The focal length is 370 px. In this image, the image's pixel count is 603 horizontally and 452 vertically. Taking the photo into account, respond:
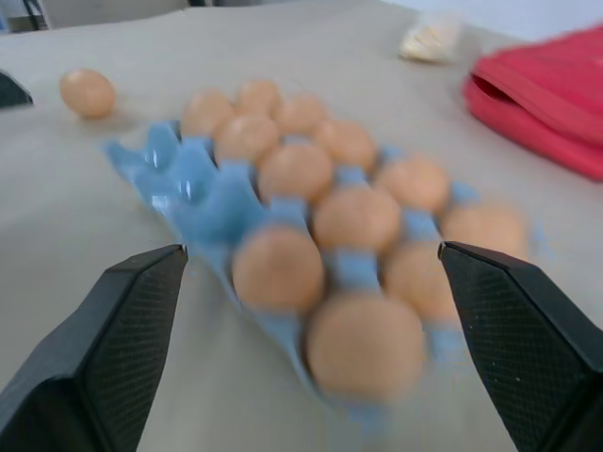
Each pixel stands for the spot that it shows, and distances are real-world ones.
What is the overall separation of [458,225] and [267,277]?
0.339 feet

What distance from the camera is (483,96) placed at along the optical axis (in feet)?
1.20

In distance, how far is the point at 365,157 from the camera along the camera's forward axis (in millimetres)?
240

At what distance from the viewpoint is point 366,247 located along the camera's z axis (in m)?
0.17

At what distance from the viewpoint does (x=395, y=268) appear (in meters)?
0.17

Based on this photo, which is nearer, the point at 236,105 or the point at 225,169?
the point at 225,169

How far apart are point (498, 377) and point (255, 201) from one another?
15.3 centimetres

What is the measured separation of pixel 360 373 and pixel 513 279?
0.07m

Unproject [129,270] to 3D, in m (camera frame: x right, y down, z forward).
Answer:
(-0.034, 0.009, 0.076)

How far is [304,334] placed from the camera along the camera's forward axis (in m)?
0.14

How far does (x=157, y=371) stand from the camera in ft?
0.27

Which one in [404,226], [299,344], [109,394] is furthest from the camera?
[404,226]

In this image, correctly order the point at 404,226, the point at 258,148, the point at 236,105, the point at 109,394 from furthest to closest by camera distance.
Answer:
the point at 236,105 > the point at 258,148 > the point at 404,226 > the point at 109,394

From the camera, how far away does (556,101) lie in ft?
1.05

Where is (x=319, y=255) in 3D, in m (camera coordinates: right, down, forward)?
(0.011, 0.014, 0.172)

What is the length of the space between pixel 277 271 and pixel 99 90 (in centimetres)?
29.1

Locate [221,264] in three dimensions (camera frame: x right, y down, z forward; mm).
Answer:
(-36, 19, 181)

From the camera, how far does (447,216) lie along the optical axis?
7.76 inches

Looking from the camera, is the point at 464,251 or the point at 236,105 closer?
the point at 464,251

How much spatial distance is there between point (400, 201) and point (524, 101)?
0.737ft

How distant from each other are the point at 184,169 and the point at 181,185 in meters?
0.01

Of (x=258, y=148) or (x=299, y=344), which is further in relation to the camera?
(x=258, y=148)

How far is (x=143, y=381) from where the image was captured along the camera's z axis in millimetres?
73
